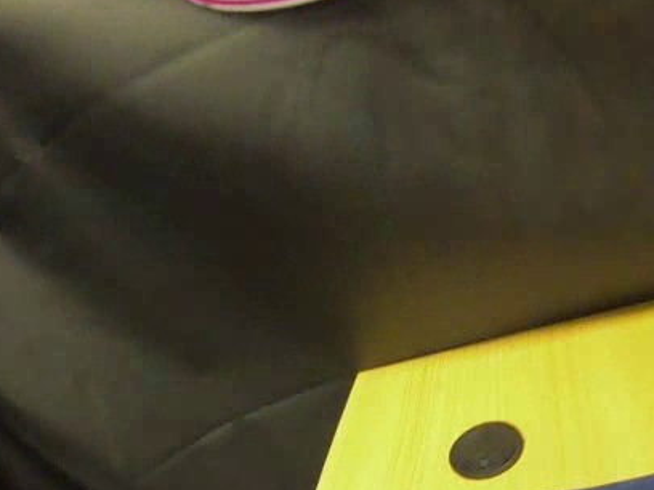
Query: So how far away from us is the surface at [534, 143] in this picture, in cm? Tell me briefly.
Result: 30.5 centimeters from the camera.
Query: The surface at [308, 5] — depth, in cm? Tell me briefly.
Result: Roughly 30.0 centimeters from the viewpoint.
Query: Quick one: depth of the surface at [278, 399], in cm? Tell me briefly.
Result: Roughly 50.5 centimeters.
Query: Give the 3D distance separating the surface at [382, 13] and the surface at [278, 399]. I need it in cm. Tell me briefly.
Result: The distance is about 40.2 centimeters.
Query: Estimate how far from the lens the surface at [510, 442] is. I need it in cm. Tell me briefly.
Result: 30.0 centimeters, roughly.
Query: The surface at [327, 401] is less than 30 centimeters from camera, true? True or false?
Result: false
